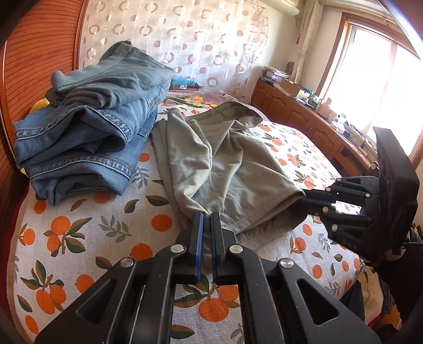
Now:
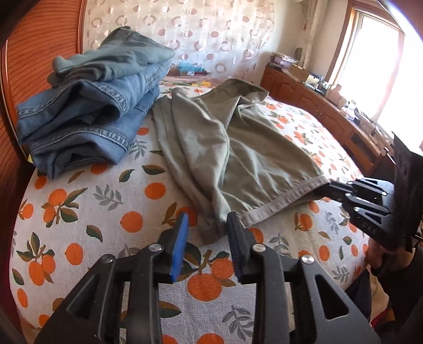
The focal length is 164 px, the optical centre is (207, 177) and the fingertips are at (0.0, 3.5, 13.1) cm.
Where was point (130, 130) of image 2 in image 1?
[133, 158]
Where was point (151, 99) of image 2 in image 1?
[151, 122]
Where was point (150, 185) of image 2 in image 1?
[156, 217]
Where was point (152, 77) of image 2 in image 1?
[153, 101]
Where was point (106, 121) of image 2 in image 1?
[109, 150]
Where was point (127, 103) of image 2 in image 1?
[131, 133]
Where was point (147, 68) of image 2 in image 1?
[149, 92]
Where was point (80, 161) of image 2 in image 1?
[82, 189]
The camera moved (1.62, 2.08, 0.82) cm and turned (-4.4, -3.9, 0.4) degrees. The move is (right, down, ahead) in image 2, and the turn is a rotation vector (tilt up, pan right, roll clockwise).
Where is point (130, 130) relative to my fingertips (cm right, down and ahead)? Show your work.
In image 1: (133, 158)
Lens distortion: too large to triangulate
Estimated depth ~ 17.7 cm
Right of the camera ~ -9.3 cm
Down from the camera ~ -5.7 cm
From the fingertips = (right, down, depth) - fingertips = (-9.3, -5.7, 17.7) - (0.0, 3.5, 13.1) = (-9.3, -9.2, 4.6) cm
Is that point where the fingertips would close? no
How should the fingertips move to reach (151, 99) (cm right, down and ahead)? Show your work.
In image 1: (151, 122)
Lens distortion: too large to triangulate
Estimated depth ~ 23.5 cm
Right of the camera ~ -9.2 cm
Down from the camera ~ -12.8 cm
From the fingertips = (right, down, depth) - fingertips = (-9.2, -12.8, 23.5) - (0.0, 3.5, 13.1) = (-9.2, -16.3, 10.4) cm
Is that point where the fingertips would close? no
